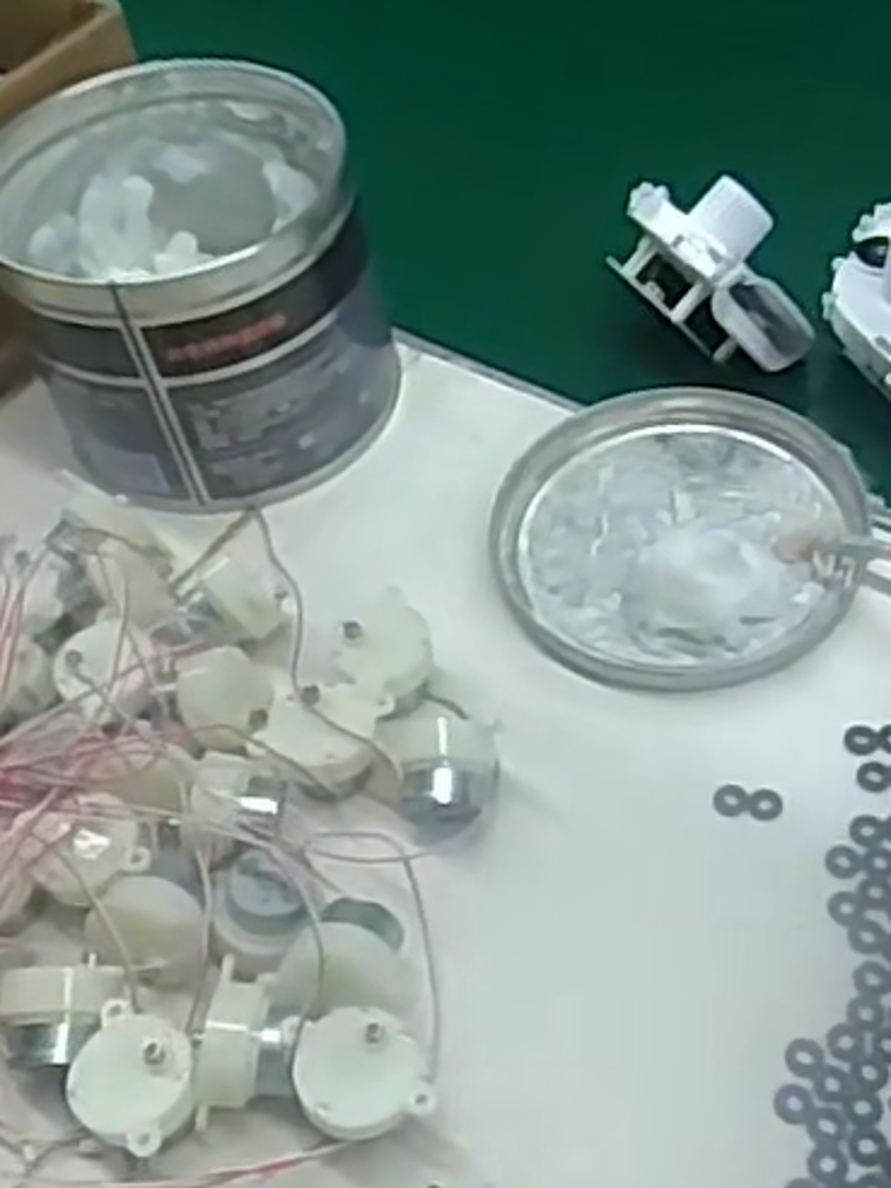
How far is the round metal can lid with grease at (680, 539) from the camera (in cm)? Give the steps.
Edges: (490, 534), (873, 534)
Physical size: about 13.5 cm
Apparent size = 873 - 490 = 383 px
Focal length: about 1380 px
Distance = focal length * physical size / apparent size = 1380 * 13.5 / 383 = 48.6 cm
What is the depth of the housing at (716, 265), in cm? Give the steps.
Edges: (632, 190), (809, 352)
Physical size: about 9.3 cm
Apparent size = sqrt((809 - 632)^2 + (352 - 190)^2) = 240 px
Distance = focal length * physical size / apparent size = 1380 * 9.3 / 240 = 53.5 cm
